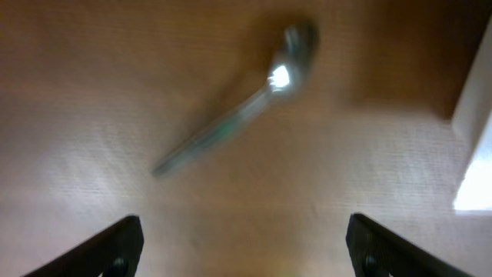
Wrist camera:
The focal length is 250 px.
how far till the fingertips are even with the spoon at pixel <293, 58>
I need it in millimetres. Answer in JSON. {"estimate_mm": 76}
Across and up/down, how far is the spoon at pixel <293, 58> from where the TCP is pointing in millimetres? Answer in JSON. Use signs: + is right and down. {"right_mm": 27, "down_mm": -51}
